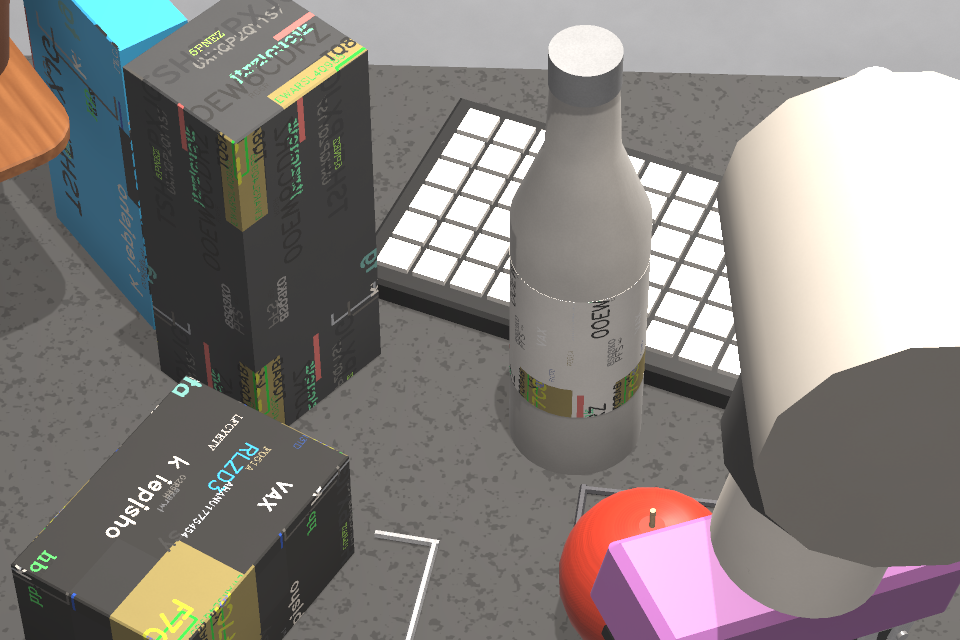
Query: From the bottle at <579, 271>, how far is the box at <258, 203>?
Options: 0.14 m | 0.08 m
Result: 0.14 m
Query: Say the depth of the bottle at <579, 271>.
Options: 0.58 m | 0.85 m | 1.85 m | 1.26 m
Result: 1.26 m
Query: How far apart, point to point, are the point at <671, 506> and the point at <476, 575>?
Options: 0.04 m | 0.11 m | 0.02 m | 0.06 m
Result: 0.11 m
